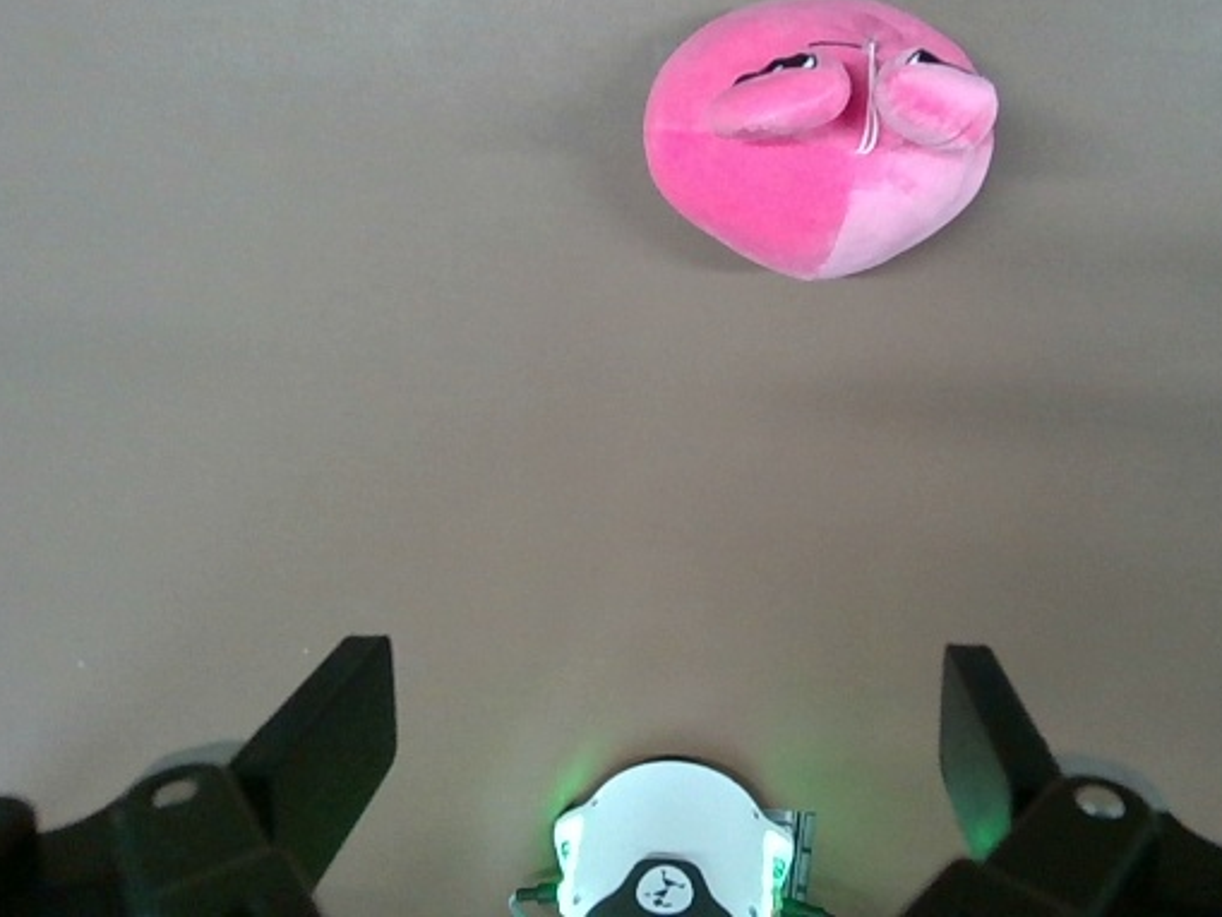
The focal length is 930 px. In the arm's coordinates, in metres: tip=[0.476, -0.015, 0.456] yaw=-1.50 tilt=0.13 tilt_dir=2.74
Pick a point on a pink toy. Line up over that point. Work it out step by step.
Pink toy: at (819, 126)
Spot straight below the gripper: (752, 305)
Gap right in the picture ≈ 0.037 m
Gap up in the picture ≈ 0.108 m
Picture right, in the arm's axes = (cos(yaw), sin(yaw)) = (cos(-1.50), sin(-1.50)) = (0.071, -0.997)
Picture up, in the arm's axes = (-sin(yaw), cos(yaw)) = (0.997, 0.071)
Move = gap right × picture right + gap up × picture up = 0.037 × (0.071, -0.997) + 0.108 × (0.997, 0.071) = (0.110, -0.029) m
New position = tip + move = (0.476, -0.015) + (0.110, -0.029) = (0.586, -0.044) m
Length of the move = √(0.110² + (-0.029)²) = 0.114 m
Lined up before the move (within 0.02 m)? 0.114 ≥ 0.02, so no
